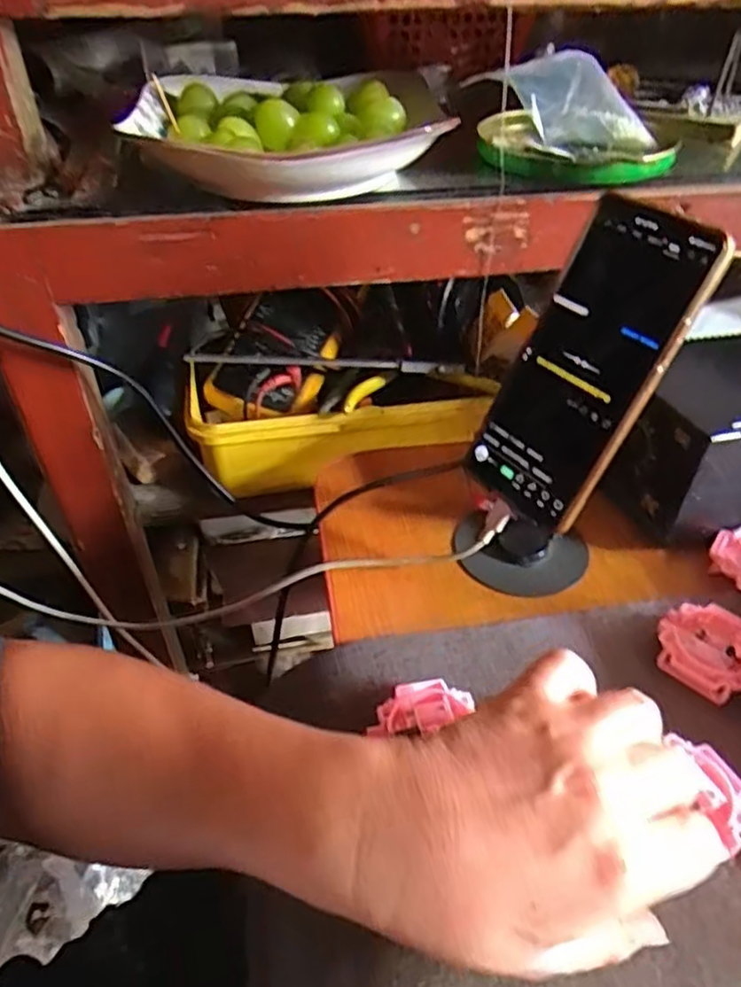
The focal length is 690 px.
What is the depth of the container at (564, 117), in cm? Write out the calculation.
Opposite edges: (477, 146), (679, 146)
Actual size across the line of sight ≈ 12.9 cm
Size in pixels = 679 − 477 = 202 px
Depth = focal length × actual size ÷ size in pixels = 690 × 12.9 ÷ 202 = 44.1 cm
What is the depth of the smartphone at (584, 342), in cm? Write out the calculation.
Opposite edges: (675, 212), (514, 511)
Actual size across the line of sight ≈ 17.7 cm
Size in pixels = √((675 − 514)² + (511 − 212)²) = 340 px
Depth = focal length × actual size ÷ size in pixels = 690 × 17.7 ÷ 340 = 35.9 cm
